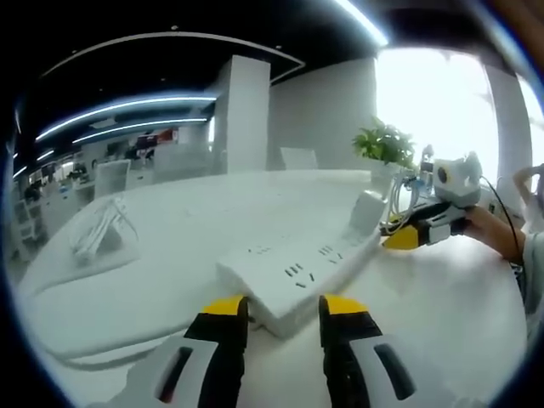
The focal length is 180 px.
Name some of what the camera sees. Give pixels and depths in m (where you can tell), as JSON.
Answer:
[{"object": "charger block", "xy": [365, 212], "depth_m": 0.193}, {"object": "white desk", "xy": [442, 297]}, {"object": "potted plant", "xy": [384, 143], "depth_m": 0.701}, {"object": "white pillar", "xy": [242, 115], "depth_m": 2.141}, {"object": "white power strip", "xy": [293, 268], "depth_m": 0.132}]

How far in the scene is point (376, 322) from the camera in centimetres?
11.5

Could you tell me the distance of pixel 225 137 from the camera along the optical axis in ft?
7.229

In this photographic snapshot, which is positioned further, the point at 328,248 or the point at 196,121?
the point at 196,121

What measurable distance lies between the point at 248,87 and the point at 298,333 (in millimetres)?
2655

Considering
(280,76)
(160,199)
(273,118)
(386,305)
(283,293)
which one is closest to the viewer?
(283,293)

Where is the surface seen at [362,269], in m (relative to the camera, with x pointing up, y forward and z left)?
(-0.066, 0.188, -0.097)

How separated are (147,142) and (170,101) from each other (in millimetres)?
1147

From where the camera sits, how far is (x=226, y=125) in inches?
83.24

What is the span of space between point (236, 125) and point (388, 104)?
1.967m

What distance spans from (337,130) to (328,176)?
1.575 meters

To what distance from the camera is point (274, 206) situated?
1.339 feet

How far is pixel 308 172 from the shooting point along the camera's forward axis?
3.516 ft

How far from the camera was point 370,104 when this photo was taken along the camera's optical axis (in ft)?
5.614

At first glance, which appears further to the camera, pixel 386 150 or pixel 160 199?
pixel 386 150

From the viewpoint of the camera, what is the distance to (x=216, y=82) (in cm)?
214.3

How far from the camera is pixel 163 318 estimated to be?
10.9cm

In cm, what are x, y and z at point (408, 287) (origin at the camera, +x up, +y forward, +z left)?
(-8.3, 14.9, -14.2)
